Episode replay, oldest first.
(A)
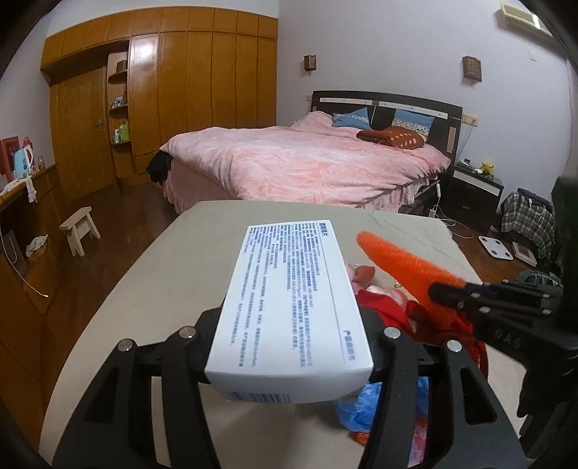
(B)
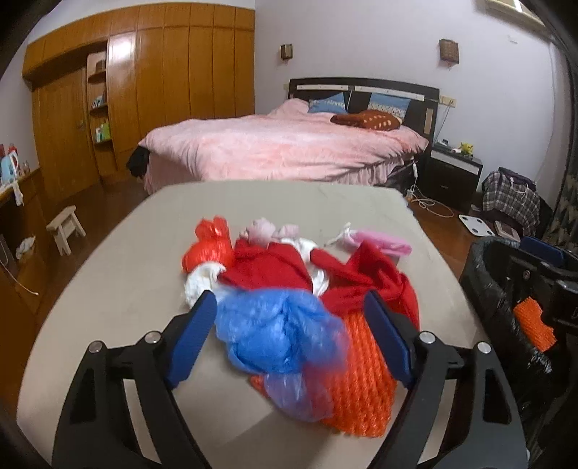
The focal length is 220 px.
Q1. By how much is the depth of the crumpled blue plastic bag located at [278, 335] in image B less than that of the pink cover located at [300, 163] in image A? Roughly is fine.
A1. 57 centimeters

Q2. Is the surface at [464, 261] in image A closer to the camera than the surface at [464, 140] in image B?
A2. yes

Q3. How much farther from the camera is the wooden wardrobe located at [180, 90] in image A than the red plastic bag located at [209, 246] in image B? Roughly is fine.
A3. 194 centimeters

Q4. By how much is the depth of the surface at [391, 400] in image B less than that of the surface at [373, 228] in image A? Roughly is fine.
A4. 27 centimeters

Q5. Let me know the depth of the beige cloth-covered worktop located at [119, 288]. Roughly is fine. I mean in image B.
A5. 22 centimeters

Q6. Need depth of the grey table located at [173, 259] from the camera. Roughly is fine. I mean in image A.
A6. 30 centimeters

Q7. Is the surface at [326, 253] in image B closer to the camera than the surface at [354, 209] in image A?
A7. yes

